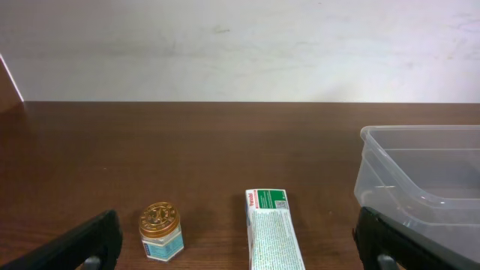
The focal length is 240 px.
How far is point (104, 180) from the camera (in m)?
0.369
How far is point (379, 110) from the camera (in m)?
0.584
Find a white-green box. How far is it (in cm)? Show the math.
Pixel: (271, 232)
Edges: (248, 231), (293, 228)
Apparent size = √((293 − 248)² + (231 − 228)²) = 45 px
True size ≈ 4.8 cm
Distance = focal length × true size / apparent size = 240 × 4.8 / 45 = 25.6 cm
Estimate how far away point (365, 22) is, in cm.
53.6
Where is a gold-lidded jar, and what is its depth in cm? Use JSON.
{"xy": [161, 232], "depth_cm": 23.5}
